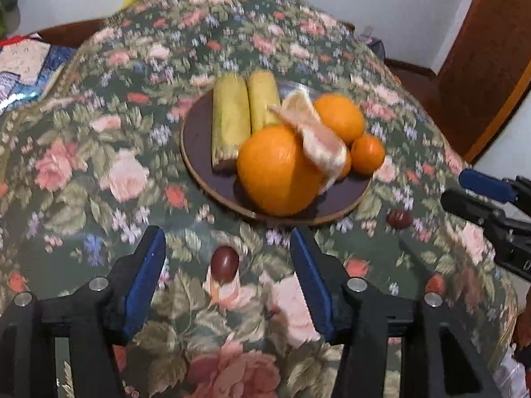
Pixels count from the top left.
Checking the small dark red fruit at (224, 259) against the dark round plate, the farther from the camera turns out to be the dark round plate.
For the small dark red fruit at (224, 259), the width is 19 mm.
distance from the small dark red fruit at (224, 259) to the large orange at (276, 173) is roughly 68 mm
